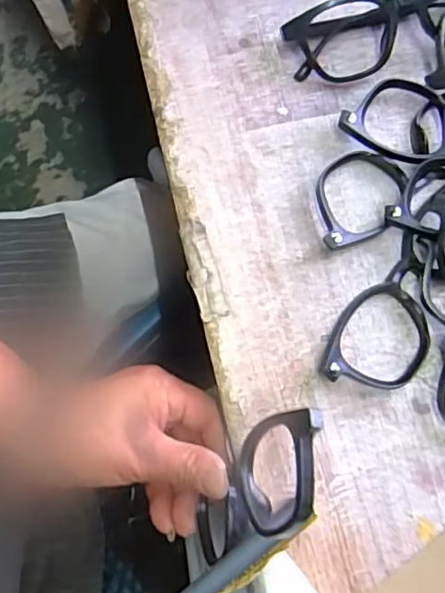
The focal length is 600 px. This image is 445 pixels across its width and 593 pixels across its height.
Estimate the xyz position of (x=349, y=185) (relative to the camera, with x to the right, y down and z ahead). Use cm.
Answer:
(7.3, -6.6, 34.2)

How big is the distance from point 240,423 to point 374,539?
87 mm

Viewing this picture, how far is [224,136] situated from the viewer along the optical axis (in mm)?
341

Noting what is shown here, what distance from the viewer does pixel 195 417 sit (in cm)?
34.4

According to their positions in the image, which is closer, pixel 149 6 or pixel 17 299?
pixel 149 6

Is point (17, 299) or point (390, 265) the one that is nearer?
point (390, 265)

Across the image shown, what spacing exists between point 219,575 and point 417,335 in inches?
6.16

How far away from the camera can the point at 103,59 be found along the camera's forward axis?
1139mm

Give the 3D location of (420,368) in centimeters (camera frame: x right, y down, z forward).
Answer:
(10.6, 3.6, 33.1)

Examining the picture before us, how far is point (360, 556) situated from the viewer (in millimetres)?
318

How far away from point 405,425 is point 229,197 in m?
0.154

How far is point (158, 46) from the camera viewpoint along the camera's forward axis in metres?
0.345

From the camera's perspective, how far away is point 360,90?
1.149 ft

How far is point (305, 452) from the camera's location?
0.260m

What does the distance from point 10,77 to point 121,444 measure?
38.79 inches

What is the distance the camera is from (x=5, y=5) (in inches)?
43.95

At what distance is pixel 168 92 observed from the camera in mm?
342

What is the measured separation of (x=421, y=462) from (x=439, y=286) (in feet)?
0.306

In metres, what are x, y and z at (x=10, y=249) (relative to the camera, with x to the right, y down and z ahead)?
(-0.172, -0.041, 0.485)

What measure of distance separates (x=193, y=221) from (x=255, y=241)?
0.036 metres
